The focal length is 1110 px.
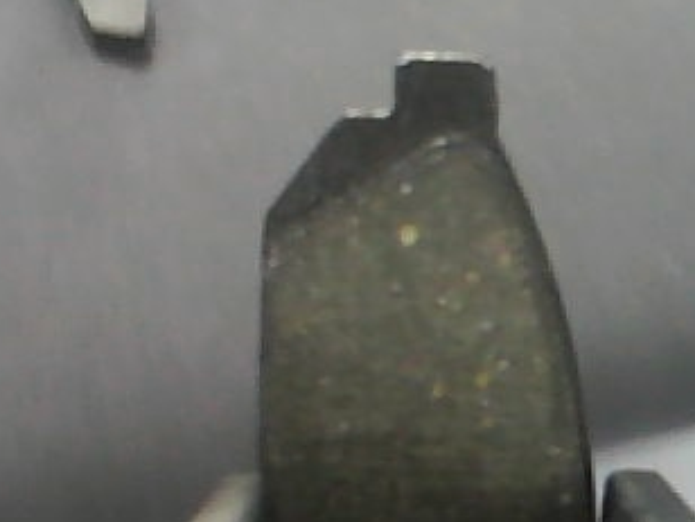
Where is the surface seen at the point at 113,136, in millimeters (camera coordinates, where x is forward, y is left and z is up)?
(499, 102, 54)

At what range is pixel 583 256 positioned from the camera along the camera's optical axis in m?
0.470

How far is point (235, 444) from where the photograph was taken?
1.346ft

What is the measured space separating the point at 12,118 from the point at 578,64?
27.1 centimetres

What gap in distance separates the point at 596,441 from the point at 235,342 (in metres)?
0.155

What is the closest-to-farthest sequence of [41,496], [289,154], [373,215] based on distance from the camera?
[373,215], [41,496], [289,154]

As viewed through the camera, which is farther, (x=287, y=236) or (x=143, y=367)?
(x=143, y=367)

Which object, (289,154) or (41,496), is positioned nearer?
(41,496)

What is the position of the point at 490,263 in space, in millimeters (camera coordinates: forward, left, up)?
(120, -15, 0)

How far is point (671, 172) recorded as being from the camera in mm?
508

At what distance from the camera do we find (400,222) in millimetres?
133

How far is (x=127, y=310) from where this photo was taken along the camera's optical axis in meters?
0.433

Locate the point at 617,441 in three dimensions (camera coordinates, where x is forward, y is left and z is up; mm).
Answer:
(452, -111, -75)

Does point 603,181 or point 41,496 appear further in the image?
point 603,181

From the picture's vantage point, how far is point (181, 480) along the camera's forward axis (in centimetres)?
40.6

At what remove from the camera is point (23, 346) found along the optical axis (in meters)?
0.420

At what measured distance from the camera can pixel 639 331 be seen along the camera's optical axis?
45.4cm

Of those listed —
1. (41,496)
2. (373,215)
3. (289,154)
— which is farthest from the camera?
(289,154)

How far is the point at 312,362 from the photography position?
0.393 feet

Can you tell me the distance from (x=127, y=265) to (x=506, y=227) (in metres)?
0.341

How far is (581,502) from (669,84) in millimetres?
476

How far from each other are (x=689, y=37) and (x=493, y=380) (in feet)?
1.682
